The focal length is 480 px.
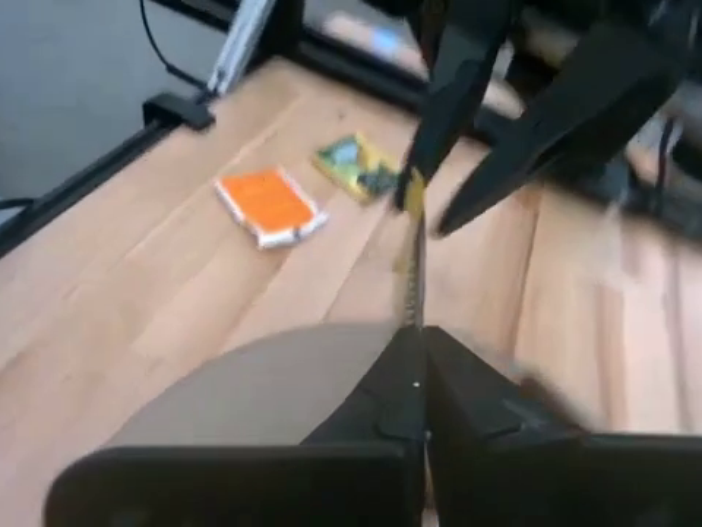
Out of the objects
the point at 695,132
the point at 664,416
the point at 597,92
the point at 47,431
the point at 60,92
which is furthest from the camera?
the point at 60,92

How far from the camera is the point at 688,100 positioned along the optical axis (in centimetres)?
14.8

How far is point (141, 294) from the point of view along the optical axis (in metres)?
0.31

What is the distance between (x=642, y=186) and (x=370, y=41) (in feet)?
1.24

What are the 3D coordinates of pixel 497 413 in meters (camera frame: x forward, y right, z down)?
(0.065, 0.021, 0.021)

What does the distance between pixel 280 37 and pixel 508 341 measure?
16.08 inches

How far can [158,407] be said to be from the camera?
0.868 ft

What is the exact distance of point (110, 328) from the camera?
0.29 m

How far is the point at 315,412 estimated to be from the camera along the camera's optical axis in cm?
28.3

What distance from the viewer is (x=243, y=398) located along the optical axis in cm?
27.9

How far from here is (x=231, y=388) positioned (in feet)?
0.92

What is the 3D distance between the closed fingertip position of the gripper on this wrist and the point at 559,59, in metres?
0.12

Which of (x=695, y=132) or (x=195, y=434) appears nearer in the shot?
(x=695, y=132)

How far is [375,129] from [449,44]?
1.179ft

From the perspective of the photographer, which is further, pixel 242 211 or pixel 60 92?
pixel 60 92

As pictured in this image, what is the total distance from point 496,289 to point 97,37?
6.525 feet

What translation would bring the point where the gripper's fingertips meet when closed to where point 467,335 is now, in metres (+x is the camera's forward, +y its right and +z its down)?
(0.241, 0.070, 0.035)

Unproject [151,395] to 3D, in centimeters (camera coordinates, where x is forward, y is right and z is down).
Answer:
(26.8, -11.0, 7.4)

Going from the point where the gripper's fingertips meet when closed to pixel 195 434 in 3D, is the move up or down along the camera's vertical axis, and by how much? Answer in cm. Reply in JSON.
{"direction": "down", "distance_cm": 7.3}

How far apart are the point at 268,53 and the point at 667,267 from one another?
1.599 feet

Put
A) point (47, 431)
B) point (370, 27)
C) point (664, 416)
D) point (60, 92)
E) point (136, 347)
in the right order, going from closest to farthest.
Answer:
point (47, 431) → point (136, 347) → point (664, 416) → point (370, 27) → point (60, 92)

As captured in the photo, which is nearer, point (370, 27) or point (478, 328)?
point (478, 328)

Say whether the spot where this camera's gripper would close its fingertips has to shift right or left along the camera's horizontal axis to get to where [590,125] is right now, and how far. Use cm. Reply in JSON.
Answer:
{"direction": "right", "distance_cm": 5.7}

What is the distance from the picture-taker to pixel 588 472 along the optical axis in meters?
0.04

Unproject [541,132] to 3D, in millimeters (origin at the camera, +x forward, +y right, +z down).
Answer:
(139, 57, -39)

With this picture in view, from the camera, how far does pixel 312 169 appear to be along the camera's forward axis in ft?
1.42

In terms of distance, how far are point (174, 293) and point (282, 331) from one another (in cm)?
7.4
